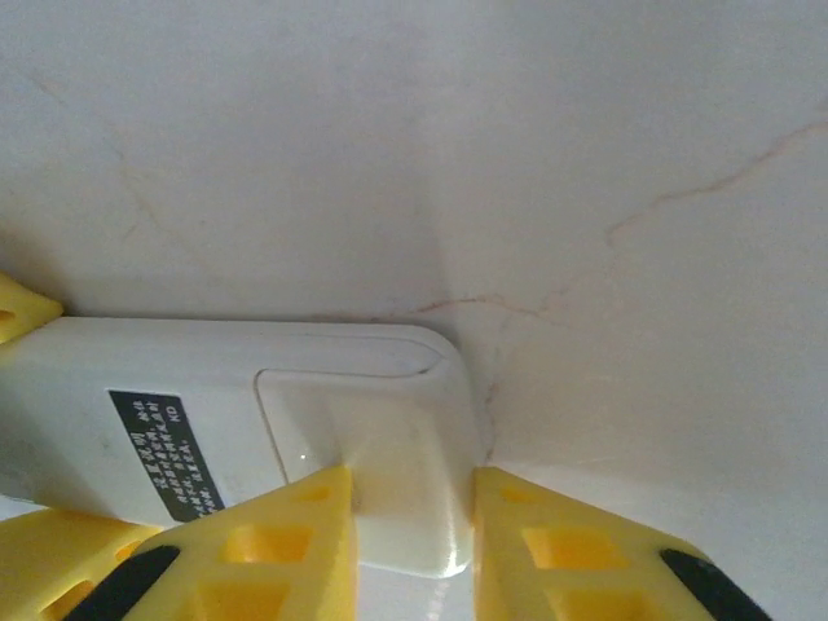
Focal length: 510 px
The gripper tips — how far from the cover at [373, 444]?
Around 1.6 cm, I'd say.

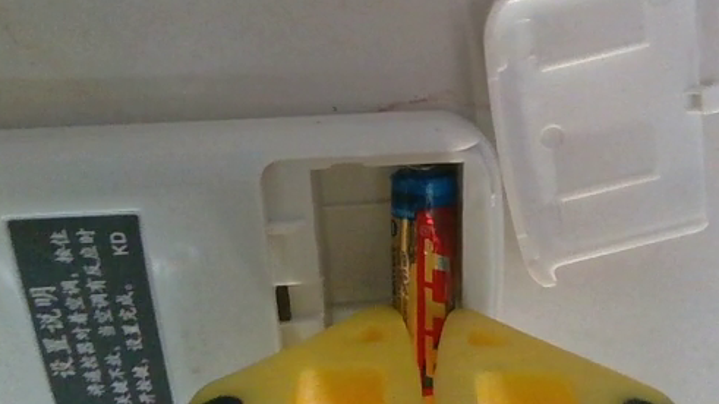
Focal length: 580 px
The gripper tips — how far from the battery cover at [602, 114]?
Around 4.5 cm, I'd say.

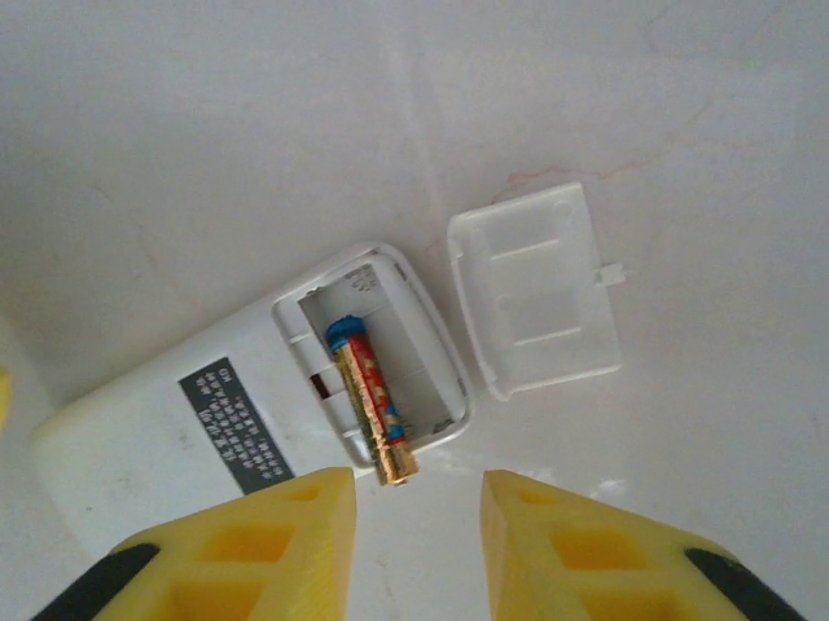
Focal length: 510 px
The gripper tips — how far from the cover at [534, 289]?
Around 6.1 cm, I'd say.

